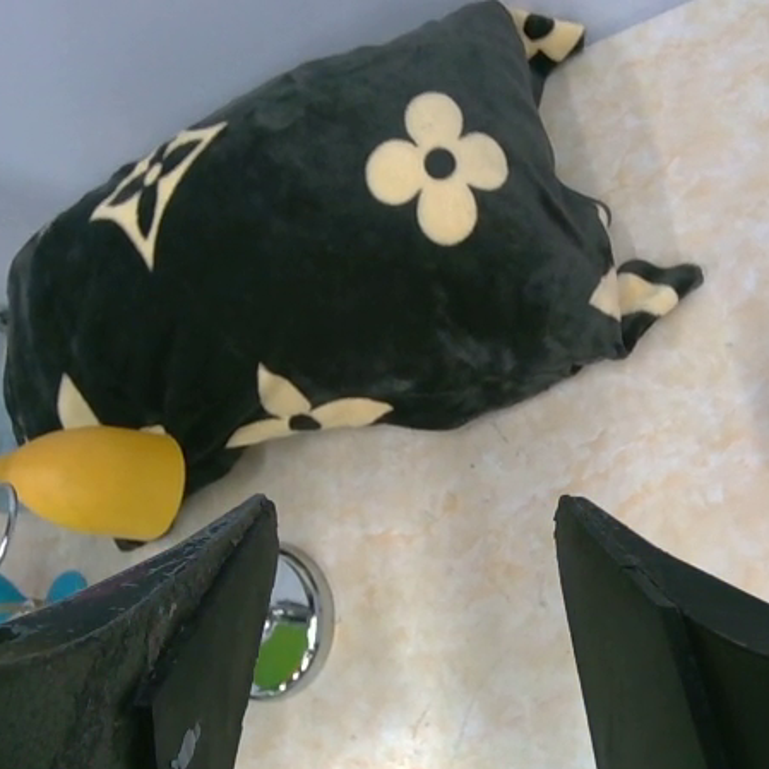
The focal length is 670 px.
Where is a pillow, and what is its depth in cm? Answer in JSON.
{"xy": [334, 257], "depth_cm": 48.8}
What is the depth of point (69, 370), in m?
0.592
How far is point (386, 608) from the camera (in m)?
0.604
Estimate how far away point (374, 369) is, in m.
0.536
